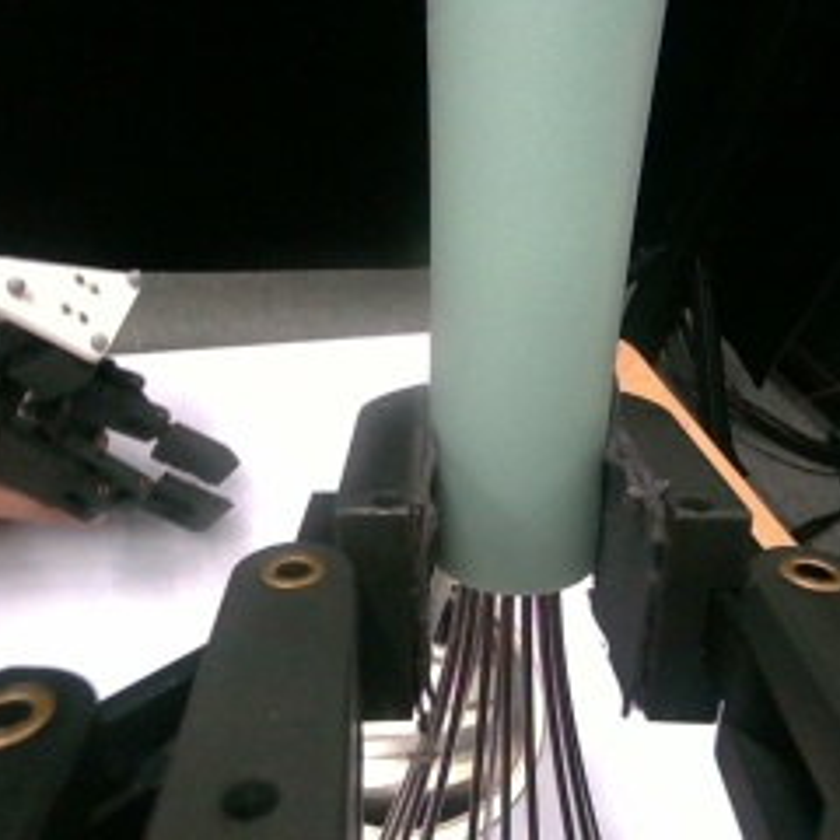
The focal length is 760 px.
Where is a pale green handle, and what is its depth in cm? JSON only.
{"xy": [540, 61], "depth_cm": 7.5}
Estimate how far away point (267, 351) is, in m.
0.529
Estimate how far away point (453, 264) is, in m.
0.087
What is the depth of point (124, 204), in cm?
125.9
